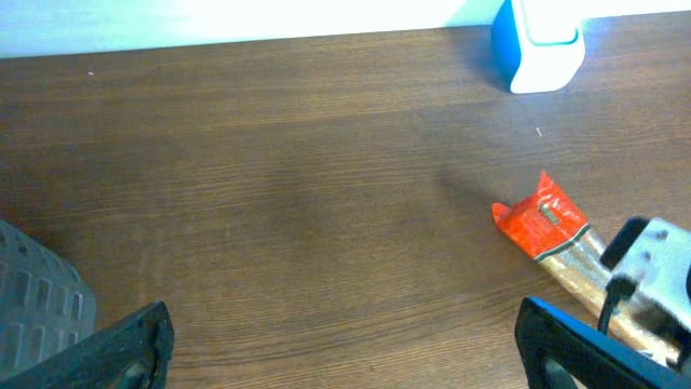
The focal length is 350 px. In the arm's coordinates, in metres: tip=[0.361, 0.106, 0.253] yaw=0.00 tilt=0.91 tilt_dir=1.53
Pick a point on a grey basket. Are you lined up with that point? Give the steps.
Grey basket: pixel (46, 296)
Going straight down, the gripper lands at: (331, 353)
Offset right in the image ≈ -0.214 m
Offset up in the image ≈ 0.034 m
Image right, in the arm's axes = (cos(yaw), sin(yaw)) = (cos(0.00), sin(0.00)) = (1.000, 0.000)
Image up, in the arm's axes = (-sin(yaw), cos(yaw)) = (0.000, 1.000)
Move = offset right × image right + offset up × image up = -0.214 × (1.000, 0.000) + 0.034 × (0.000, 1.000) = (-0.214, 0.034) m
Target = tip + move = (0.361, 0.106) + (-0.214, 0.034) = (0.147, 0.140) m
Length of the move = √((-0.214)² + 0.034²) = 0.217 m
Lined up (within 0.02 m)? 0.217 ≥ 0.02, so no
